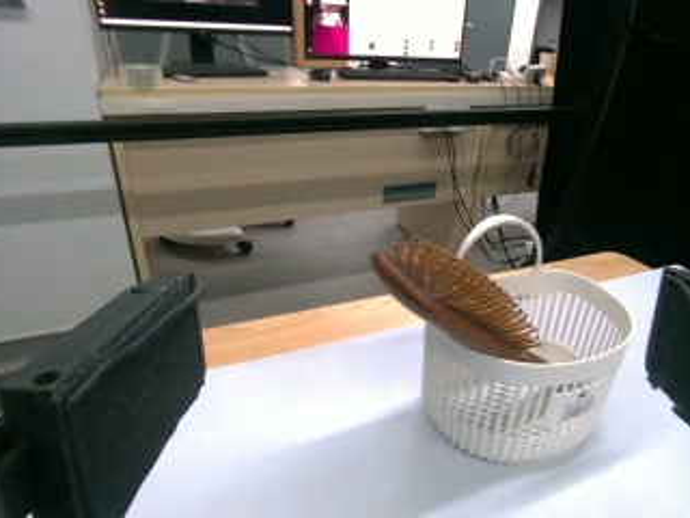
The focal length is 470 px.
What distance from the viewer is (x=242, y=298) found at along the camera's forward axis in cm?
169.2

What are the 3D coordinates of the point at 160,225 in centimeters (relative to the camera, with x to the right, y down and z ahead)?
(-53.9, -9.8, 140.4)

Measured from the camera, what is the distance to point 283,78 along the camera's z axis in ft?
4.907

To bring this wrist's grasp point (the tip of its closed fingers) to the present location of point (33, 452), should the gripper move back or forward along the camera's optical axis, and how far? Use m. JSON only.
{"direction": "back", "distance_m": 0.054}

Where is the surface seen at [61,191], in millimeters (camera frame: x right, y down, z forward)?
(-727, -175, 1241)

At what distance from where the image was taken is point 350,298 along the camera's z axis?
1700 millimetres

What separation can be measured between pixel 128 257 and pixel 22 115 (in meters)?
0.432

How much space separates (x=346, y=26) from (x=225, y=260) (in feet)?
3.292

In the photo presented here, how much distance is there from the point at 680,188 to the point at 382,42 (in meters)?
1.117

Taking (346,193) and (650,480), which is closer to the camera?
(650,480)

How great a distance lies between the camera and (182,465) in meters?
0.340

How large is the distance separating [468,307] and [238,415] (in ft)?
0.713

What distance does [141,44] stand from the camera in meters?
1.921

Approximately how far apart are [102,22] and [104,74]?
0.249 m

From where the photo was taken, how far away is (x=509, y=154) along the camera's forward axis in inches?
66.85

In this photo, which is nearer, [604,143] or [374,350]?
[374,350]

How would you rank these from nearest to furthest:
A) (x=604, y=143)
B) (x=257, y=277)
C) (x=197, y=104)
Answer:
1. (x=197, y=104)
2. (x=604, y=143)
3. (x=257, y=277)

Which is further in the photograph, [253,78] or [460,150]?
[460,150]

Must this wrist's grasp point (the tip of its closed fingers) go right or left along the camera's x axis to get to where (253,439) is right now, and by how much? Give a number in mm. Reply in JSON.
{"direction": "left", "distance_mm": 87}

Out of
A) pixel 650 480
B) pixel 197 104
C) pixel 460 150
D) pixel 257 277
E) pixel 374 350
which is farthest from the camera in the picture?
pixel 257 277

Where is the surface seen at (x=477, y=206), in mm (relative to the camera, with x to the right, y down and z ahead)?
(508, -202, 1754)

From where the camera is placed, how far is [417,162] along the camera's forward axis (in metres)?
1.597

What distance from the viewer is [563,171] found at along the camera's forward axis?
1.463 m

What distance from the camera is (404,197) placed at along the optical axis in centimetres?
165.2

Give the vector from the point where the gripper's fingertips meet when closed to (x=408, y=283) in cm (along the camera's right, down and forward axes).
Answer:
(1.9, 0.8, 15.8)

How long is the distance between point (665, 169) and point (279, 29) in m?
1.361

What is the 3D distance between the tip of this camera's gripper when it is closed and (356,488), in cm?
26.1
